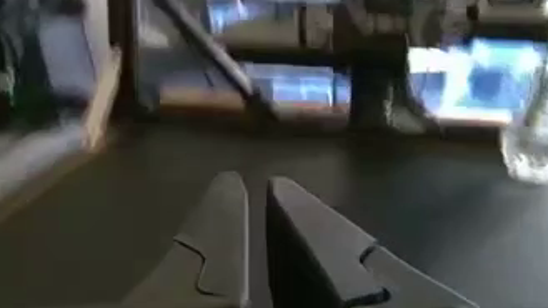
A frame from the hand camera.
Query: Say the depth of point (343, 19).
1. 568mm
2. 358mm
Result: 1
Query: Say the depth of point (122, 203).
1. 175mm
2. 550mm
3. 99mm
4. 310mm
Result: 2
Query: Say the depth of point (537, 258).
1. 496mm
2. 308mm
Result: 1
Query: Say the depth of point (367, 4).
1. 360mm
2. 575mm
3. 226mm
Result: 2
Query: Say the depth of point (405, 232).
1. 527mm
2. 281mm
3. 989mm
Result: 1
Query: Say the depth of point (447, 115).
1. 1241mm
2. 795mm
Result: 2
